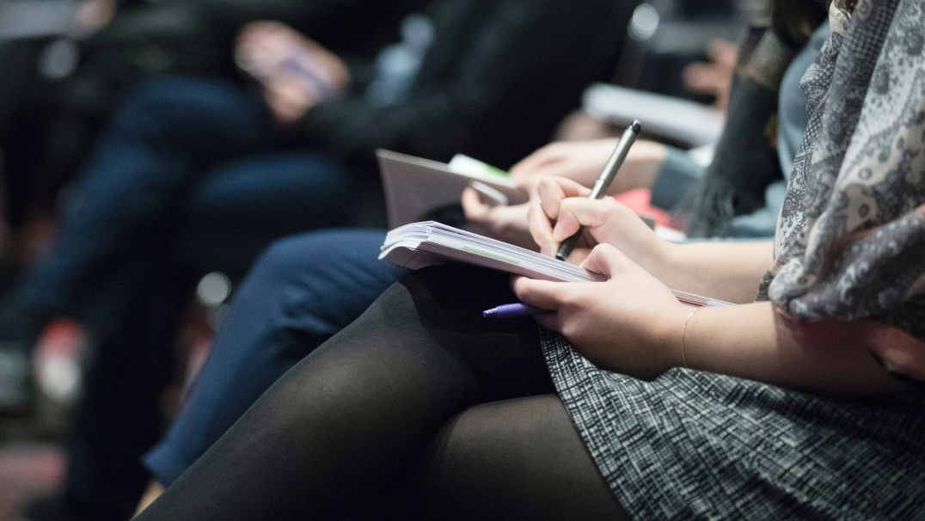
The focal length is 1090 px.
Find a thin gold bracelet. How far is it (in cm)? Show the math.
Location: (683, 337)
Endpoints: (684, 367), (692, 311)
Span in the image = √((692 - 684)² + (367 - 311)²) = 57 px
True span ≈ 4.2 cm
Distance = focal length × true span / span in the image = 1090 × 4.2 / 57 = 80.3 cm
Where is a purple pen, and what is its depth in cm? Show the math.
Location: (513, 311)
Endpoints: (482, 313), (548, 309)
Span in the image = √((548 - 482)² + (313 - 309)²) = 66 px
True span ≈ 5.2 cm
Distance = focal length × true span / span in the image = 1090 × 5.2 / 66 = 85.9 cm
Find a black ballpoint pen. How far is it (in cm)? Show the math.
Location: (604, 182)
Endpoints: (561, 260), (637, 119)
Span in the image = √((637 - 561)² + (260 - 119)²) = 160 px
True span ≈ 14.3 cm
Distance = focal length × true span / span in the image = 1090 × 14.3 / 160 = 97.4 cm
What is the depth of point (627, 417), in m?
0.788
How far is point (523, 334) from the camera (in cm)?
87.5
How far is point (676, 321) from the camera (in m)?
0.809
